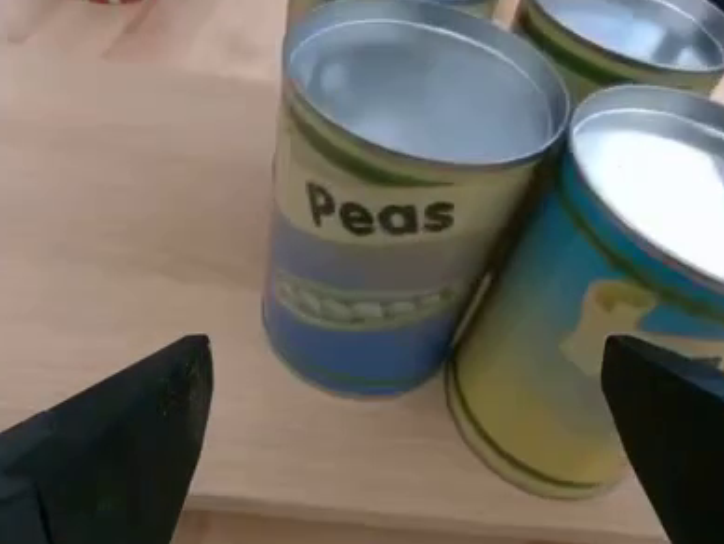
### Compute the depth of the point at column 77, row 489 in camera coordinates. In millimetres, please.
65 mm

### The point at column 317, row 66 is it farther from camera than the point at column 146, row 338? Yes or no?
no

### Of the point at column 136, row 299 and the point at column 157, row 23, which lies nearer to the camera?
the point at column 136, row 299

### Looking at this photo, what's the depth of the point at column 620, row 25, in millimetres?
179 mm

